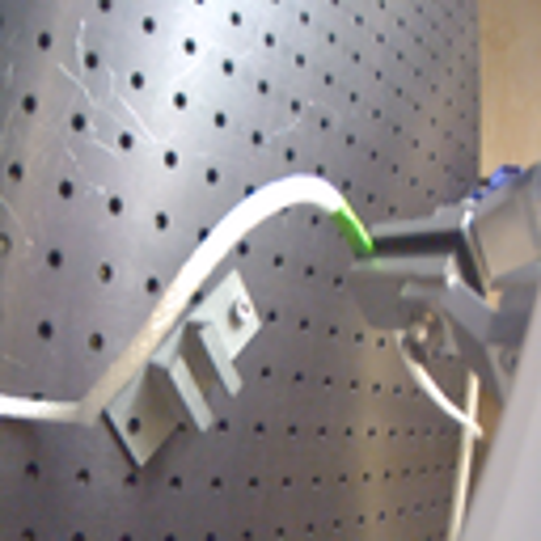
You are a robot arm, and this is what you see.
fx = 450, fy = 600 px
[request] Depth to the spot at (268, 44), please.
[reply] 26.7 cm.
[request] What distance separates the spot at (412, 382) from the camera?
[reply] 34.0 cm.
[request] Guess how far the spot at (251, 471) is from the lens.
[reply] 24.7 cm.
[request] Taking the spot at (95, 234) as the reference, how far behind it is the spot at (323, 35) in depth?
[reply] 8.9 cm.
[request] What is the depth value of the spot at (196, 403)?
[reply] 19.6 cm.
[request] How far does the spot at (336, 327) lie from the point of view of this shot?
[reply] 28.9 cm.
